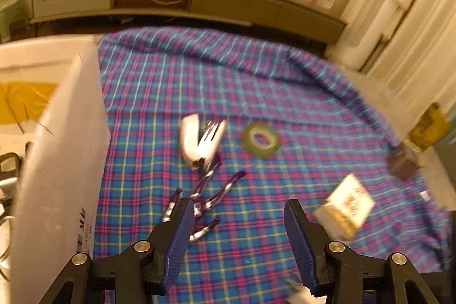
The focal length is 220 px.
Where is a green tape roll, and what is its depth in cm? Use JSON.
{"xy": [261, 140], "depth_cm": 27.3}
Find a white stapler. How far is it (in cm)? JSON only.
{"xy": [201, 142], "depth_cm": 22.2}
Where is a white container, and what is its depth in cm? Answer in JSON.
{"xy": [57, 160], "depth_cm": 9.1}
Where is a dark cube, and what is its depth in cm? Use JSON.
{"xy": [403, 160], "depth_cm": 29.5}
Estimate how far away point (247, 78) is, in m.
0.352
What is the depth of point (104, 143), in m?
0.189
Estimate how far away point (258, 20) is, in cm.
128.4
